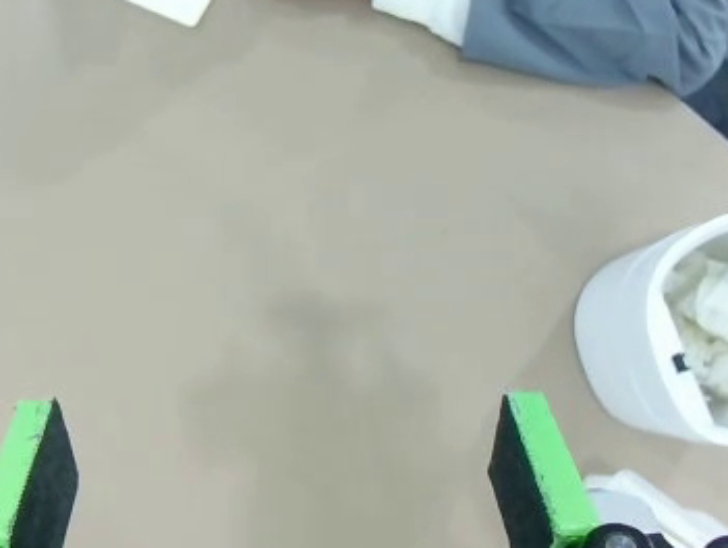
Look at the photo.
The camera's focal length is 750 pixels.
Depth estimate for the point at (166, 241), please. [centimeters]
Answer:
53.3 cm
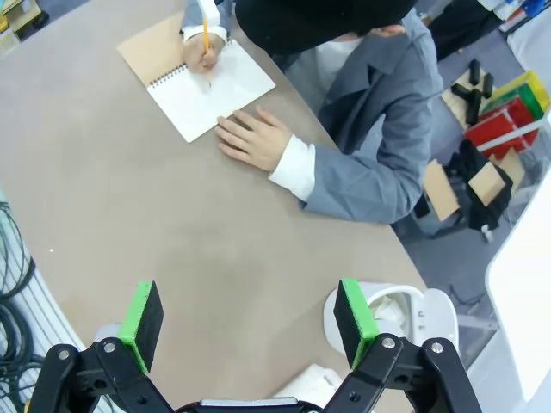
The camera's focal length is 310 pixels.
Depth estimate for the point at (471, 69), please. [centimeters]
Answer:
197.0 cm
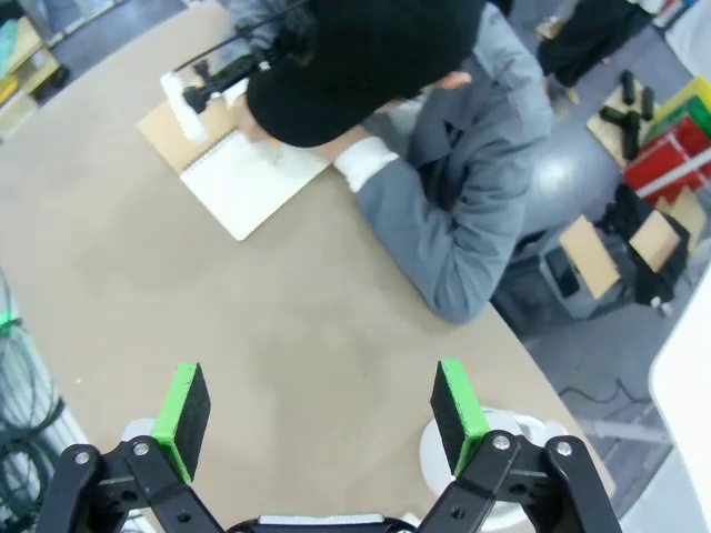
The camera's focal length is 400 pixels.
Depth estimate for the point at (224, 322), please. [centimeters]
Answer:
52.3 cm
